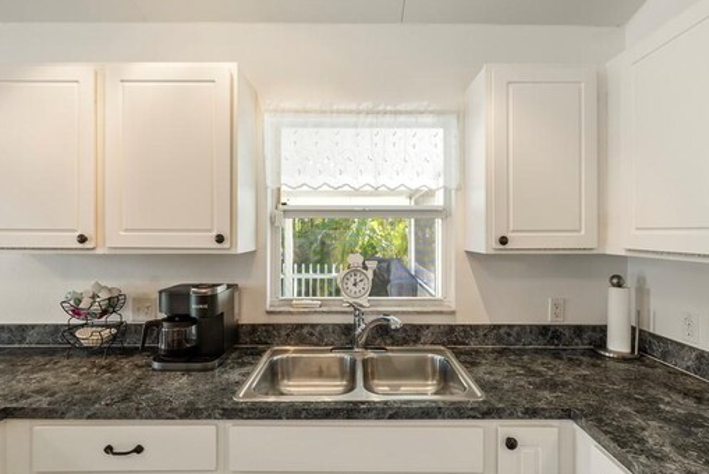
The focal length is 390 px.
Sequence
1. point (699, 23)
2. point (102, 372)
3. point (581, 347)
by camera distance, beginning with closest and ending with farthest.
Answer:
point (699, 23) < point (102, 372) < point (581, 347)

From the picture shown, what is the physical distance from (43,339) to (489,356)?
214cm

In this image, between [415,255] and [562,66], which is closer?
[562,66]

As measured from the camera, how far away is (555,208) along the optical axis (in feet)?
5.23

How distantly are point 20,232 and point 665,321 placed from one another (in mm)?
2748

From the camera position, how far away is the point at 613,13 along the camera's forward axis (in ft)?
5.98

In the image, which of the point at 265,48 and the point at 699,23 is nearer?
the point at 699,23

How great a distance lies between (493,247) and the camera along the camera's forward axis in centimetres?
161

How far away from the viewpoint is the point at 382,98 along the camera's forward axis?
6.40 feet

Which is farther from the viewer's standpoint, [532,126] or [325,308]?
[325,308]

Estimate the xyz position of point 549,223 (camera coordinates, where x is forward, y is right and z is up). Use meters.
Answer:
(1.60, 0.81, 0.05)

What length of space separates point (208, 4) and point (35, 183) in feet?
3.53

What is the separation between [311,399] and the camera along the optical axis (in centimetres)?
132

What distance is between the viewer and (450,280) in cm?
198

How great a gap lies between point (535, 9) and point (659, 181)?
1.03 m

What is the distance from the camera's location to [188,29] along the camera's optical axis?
1.94 metres

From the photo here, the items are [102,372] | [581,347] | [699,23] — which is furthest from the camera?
[581,347]

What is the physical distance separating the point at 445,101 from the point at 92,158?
1600 millimetres

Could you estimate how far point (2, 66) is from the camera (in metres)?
1.60

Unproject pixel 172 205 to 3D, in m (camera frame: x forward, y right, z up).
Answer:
(1.60, -0.74, 0.13)

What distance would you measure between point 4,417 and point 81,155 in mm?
967

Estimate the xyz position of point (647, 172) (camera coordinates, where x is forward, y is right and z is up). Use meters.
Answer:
(1.36, 1.05, 0.23)

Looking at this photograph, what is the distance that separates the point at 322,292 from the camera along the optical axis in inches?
80.5
